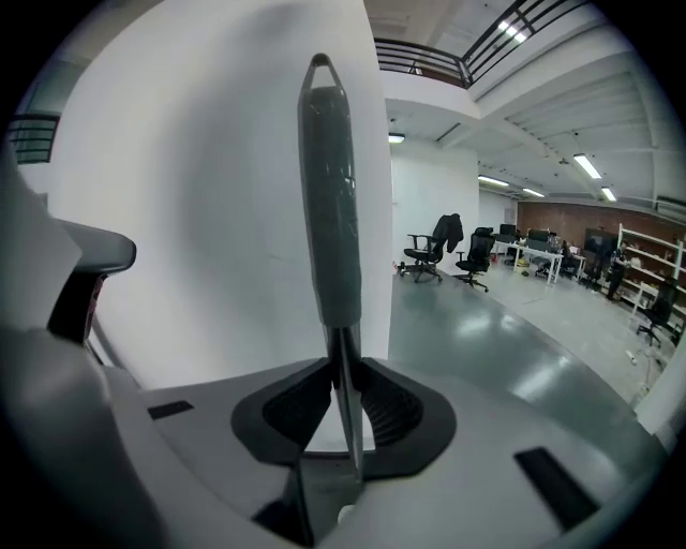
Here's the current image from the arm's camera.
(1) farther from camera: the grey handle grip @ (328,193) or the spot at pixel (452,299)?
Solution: the spot at pixel (452,299)
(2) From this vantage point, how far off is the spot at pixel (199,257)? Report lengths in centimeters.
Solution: 21.5 cm
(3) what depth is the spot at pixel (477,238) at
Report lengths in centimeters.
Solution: 269.3 cm
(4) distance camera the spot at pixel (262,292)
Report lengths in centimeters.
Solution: 23.4 cm
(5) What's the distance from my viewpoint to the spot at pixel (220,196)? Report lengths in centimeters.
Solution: 18.8 cm
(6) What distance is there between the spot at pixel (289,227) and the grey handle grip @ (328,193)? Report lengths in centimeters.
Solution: 13.4 cm
